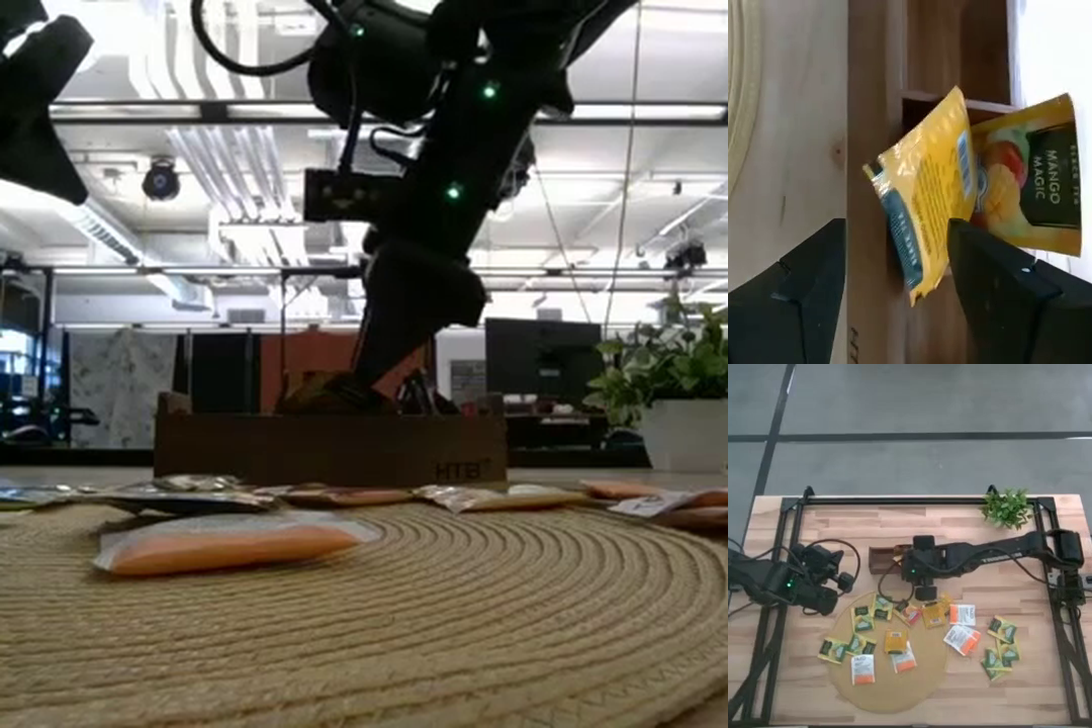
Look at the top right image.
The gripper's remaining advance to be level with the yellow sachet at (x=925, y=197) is 1.7 cm.
